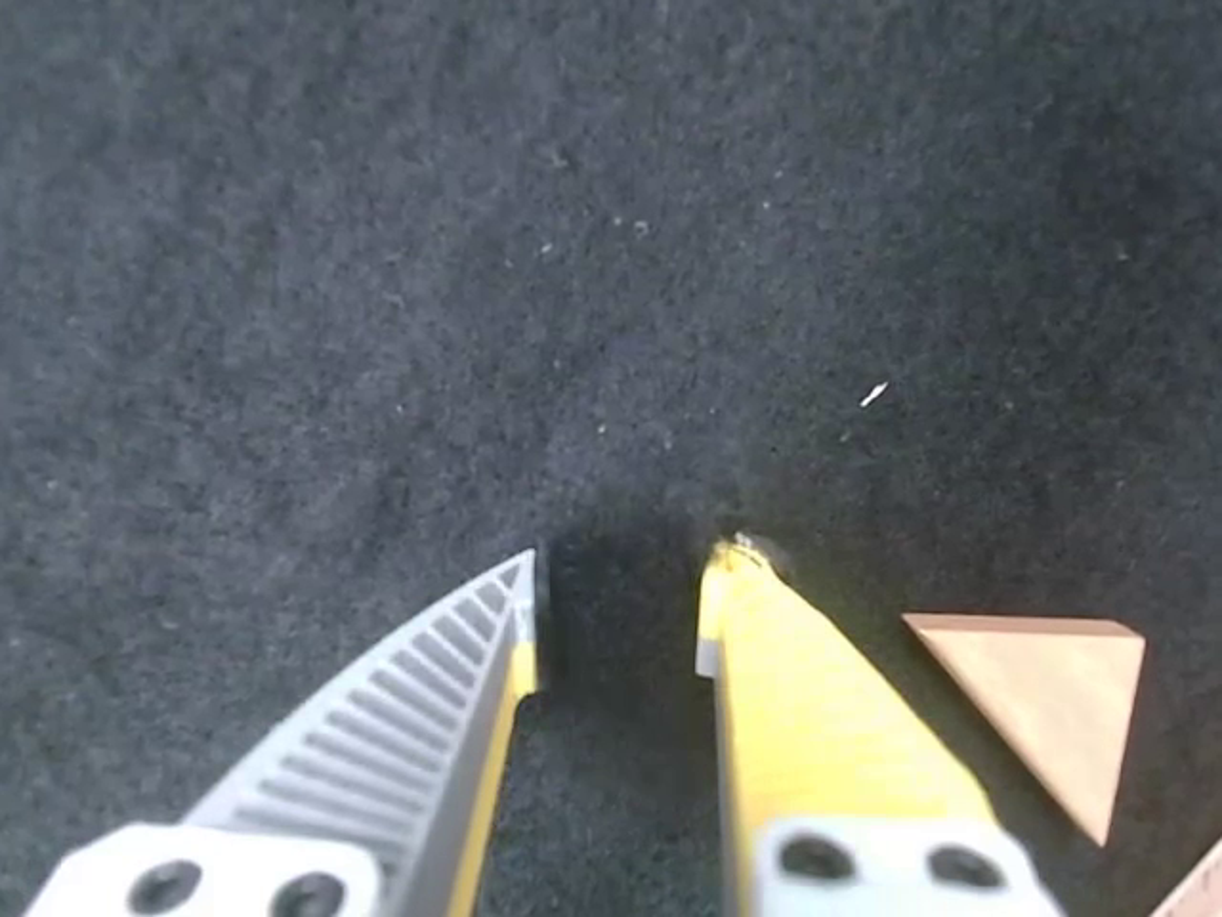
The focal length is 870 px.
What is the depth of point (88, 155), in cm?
11.1
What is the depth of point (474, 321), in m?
0.118
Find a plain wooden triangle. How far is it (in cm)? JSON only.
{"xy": [1041, 698], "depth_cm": 12.7}
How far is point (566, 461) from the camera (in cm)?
12.2
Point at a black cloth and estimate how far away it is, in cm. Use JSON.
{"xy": [575, 230], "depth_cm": 11.6}
